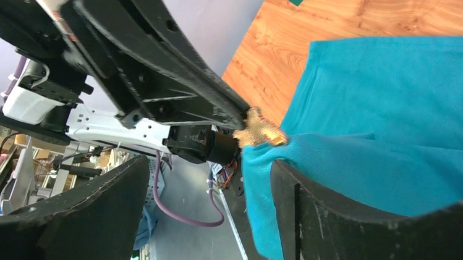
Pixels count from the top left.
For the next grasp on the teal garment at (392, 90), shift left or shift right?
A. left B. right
B
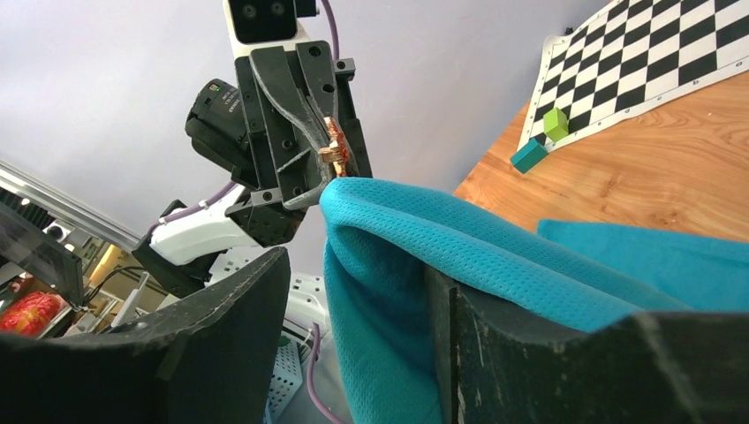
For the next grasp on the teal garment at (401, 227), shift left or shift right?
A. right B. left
A
